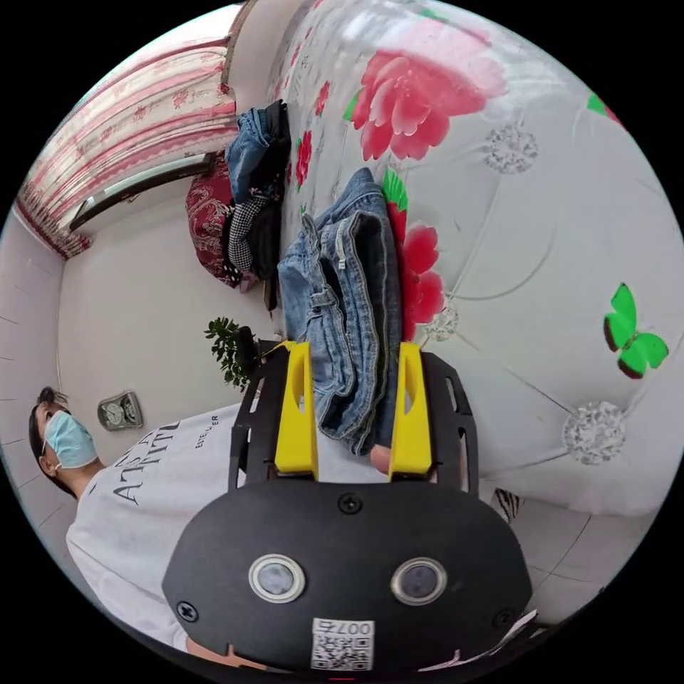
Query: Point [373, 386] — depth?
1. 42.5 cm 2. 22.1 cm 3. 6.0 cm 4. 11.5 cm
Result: 2
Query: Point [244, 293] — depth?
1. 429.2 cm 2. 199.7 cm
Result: 2
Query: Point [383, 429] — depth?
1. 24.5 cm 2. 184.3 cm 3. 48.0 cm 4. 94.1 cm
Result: 1
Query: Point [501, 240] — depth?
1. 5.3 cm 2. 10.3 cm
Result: 2
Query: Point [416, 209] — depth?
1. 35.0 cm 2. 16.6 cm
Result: 2
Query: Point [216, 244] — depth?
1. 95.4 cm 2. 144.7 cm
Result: 2
